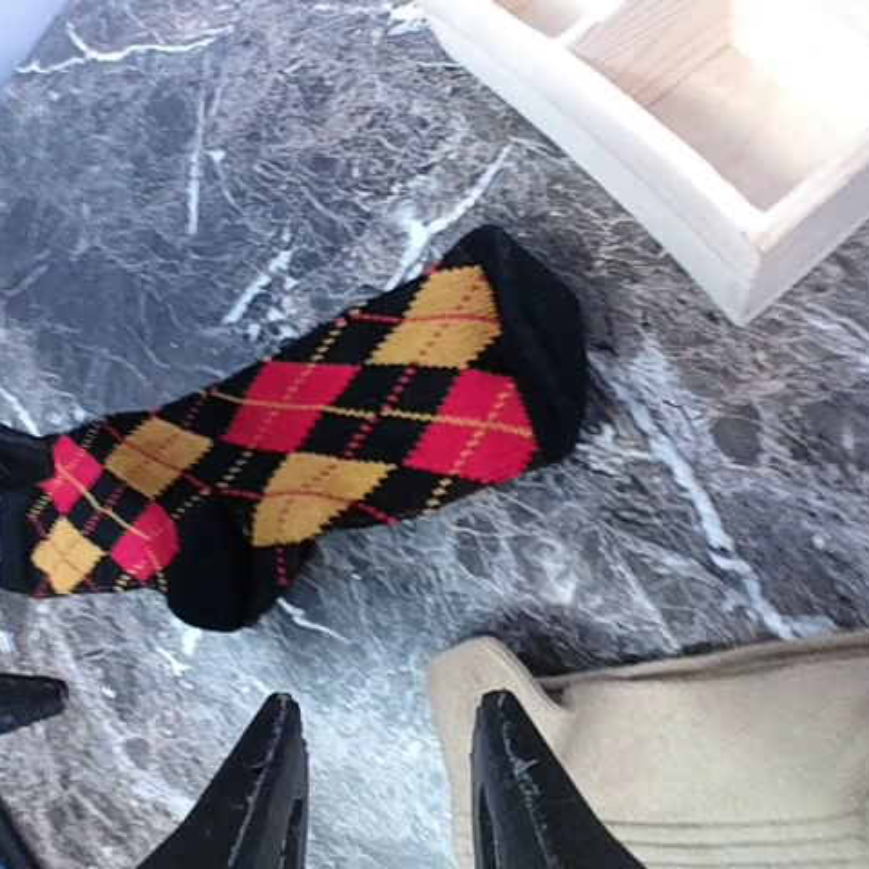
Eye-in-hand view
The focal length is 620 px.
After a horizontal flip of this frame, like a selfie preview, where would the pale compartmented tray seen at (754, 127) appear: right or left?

left

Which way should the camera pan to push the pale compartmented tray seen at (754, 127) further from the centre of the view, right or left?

left

